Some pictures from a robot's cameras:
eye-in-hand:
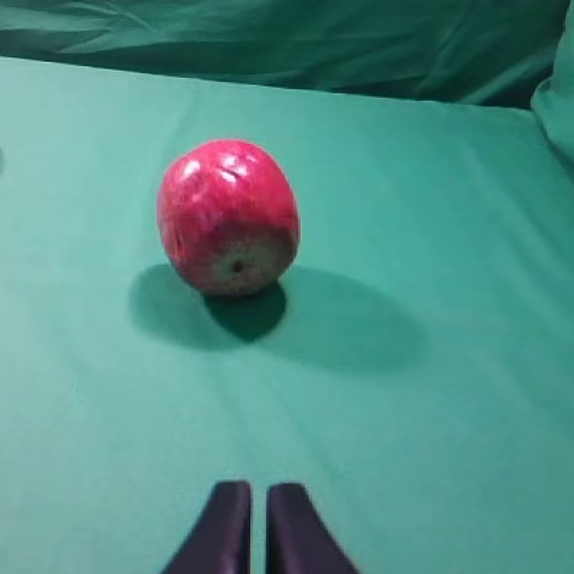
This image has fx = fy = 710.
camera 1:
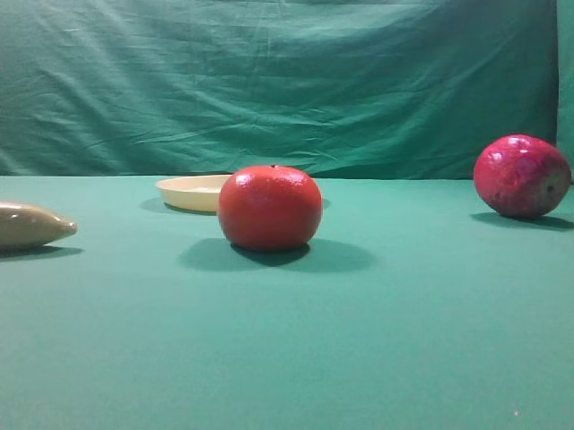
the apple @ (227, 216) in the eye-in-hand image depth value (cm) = 36
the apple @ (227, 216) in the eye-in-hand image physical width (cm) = 8
